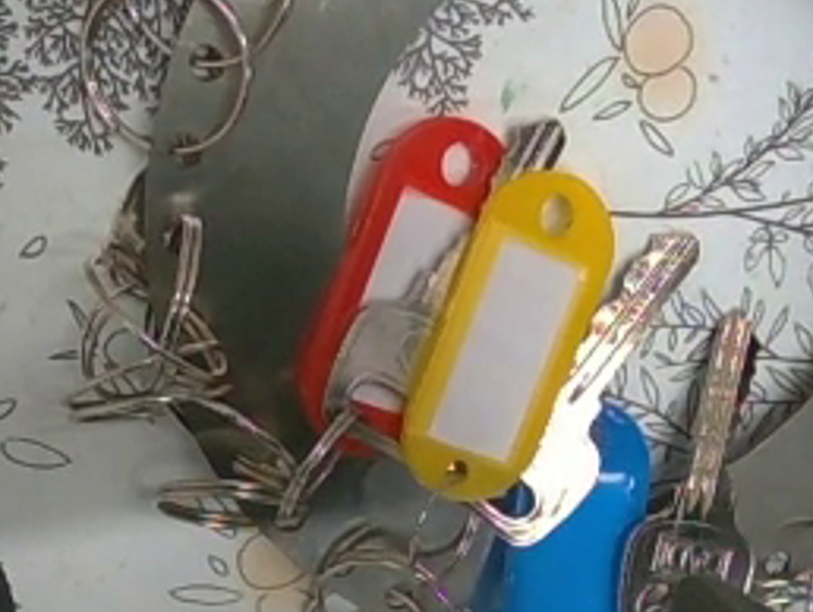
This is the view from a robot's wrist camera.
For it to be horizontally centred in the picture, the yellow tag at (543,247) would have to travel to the left.
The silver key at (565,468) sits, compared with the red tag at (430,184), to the right in the photo.
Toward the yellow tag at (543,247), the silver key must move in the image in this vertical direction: up.
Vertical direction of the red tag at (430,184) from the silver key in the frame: up
